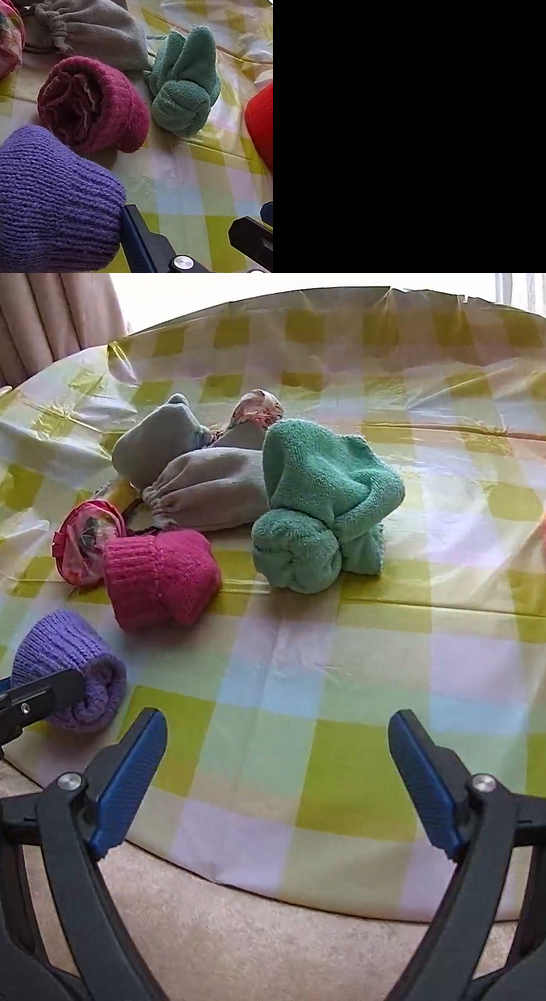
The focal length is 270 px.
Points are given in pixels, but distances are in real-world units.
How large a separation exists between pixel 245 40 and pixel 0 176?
585 millimetres

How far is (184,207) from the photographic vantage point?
0.215 metres

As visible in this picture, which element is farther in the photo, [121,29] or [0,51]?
[121,29]

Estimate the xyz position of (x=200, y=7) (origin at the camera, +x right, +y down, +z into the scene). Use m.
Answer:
(0.149, -0.262, 0.502)

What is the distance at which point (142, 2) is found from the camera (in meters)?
0.415

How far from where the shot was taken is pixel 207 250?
207 mm

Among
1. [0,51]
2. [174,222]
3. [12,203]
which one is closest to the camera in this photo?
[12,203]

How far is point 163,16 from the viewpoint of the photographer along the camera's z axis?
43.3cm

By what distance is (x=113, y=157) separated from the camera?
0.647 ft

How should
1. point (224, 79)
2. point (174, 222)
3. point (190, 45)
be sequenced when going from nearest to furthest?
point (174, 222) → point (190, 45) → point (224, 79)

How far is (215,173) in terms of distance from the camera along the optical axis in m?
0.268

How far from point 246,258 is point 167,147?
0.141 m

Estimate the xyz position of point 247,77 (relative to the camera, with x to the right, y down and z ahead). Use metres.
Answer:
(0.239, -0.119, 0.516)

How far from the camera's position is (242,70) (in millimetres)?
517

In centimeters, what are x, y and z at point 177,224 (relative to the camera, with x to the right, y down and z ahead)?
(3.5, 6.8, 20.1)

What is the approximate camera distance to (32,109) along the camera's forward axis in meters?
0.177

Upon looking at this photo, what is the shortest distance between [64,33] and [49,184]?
0.142 m

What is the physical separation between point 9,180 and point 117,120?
0.262ft

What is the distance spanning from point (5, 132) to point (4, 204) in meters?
0.080

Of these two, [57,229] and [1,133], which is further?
[1,133]

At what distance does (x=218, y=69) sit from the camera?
17.29 inches

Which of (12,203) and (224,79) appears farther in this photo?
(224,79)

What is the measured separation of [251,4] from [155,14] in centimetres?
32.6
